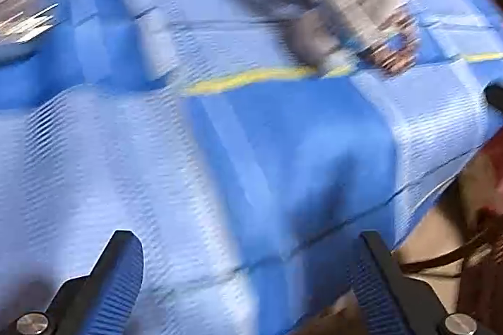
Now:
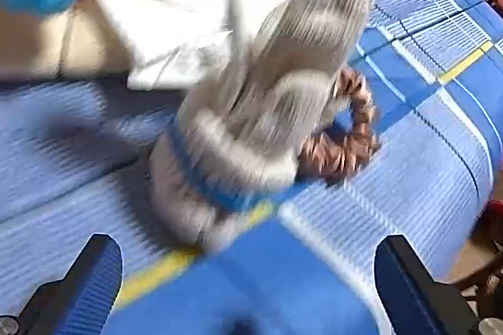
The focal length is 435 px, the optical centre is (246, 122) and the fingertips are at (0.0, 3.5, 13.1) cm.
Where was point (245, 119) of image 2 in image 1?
out of view
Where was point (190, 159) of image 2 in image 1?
[325, 17]
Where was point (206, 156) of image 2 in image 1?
[336, 14]
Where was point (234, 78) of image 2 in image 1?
out of view
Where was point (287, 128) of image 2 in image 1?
[379, 9]
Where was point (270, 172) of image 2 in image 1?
[371, 27]
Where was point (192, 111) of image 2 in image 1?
out of view
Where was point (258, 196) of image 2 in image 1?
[356, 43]
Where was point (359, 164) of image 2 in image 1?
[400, 69]
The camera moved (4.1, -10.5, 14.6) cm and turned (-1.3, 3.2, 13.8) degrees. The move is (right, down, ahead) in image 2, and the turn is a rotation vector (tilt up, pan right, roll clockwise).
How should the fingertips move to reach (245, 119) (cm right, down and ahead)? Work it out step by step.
In image 1: out of view, so can't triangulate
Estimated depth ≈ 13.8 cm
Right of the camera = (x - centre x) * depth / focal length = (245 - 246) * 13.8 / 435 = 0.0 cm
Down from the camera = (y - centre y) * depth / focal length = (119 - 122) * 13.8 / 435 = -0.1 cm
Offset = (right, down, depth) - fingertips = (0.0, -0.1, 13.8) - (0.0, 3.5, 13.1) = (0.0, -3.6, 0.7) cm
Between the fingers? no
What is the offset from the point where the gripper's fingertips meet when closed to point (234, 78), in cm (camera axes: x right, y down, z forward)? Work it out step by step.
In image 1: out of view, so can't triangulate
Estimated depth ≈ 13.7 cm
Right of the camera = (x - centre x) * depth / focal length = (234 - 246) * 13.7 / 435 = -0.4 cm
Down from the camera = (y - centre y) * depth / focal length = (78 - 122) * 13.7 / 435 = -1.4 cm
Offset = (right, down, depth) - fingertips = (-0.4, -1.4, 13.7) - (0.0, 3.5, 13.1) = (-0.4, -4.9, 0.6) cm
Between the fingers? no
